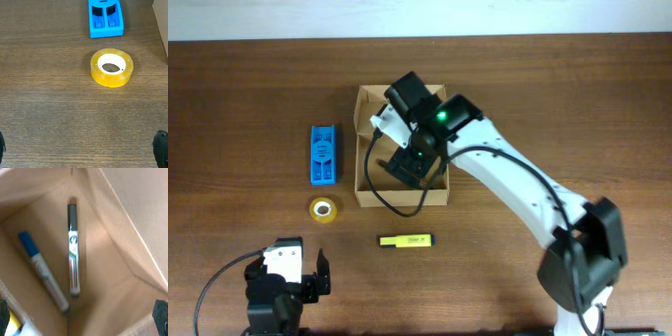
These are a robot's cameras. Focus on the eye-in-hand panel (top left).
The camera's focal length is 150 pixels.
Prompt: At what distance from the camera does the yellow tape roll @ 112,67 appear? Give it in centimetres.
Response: 22 cm.

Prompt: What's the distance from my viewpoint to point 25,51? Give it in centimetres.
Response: 25 cm.

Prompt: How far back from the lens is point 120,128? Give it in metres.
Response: 0.18 m.

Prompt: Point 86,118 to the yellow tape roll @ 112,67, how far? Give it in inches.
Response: 3 in.

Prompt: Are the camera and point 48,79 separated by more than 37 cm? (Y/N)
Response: N.

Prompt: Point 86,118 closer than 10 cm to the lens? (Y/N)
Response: N.

